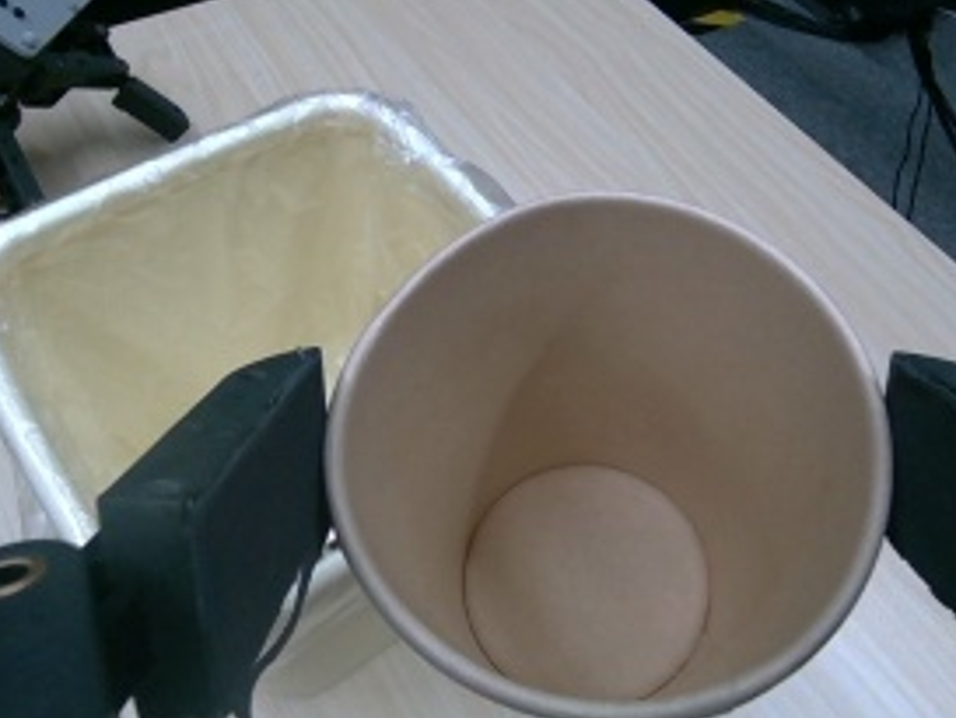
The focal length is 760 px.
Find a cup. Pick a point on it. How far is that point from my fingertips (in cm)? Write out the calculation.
Where the fingertips would meet: pixel (594, 387), depth ≈ 11.2 cm
Cup: pixel (611, 446), depth ≈ 17.2 cm
Ahead = object depth − fingertip depth = 17.2 − 11.2 = 6.0 cm
Right of the fingertips ≈ 0.8 cm
Down from the fingertips ≈ 1.7 cm
Straight-line distance = √(ahead² + right² + down²) = √(6.0² + 0.8² + 1.7²) = 6.3 cm
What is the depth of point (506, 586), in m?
0.166
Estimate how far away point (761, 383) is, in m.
0.119
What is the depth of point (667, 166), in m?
0.495
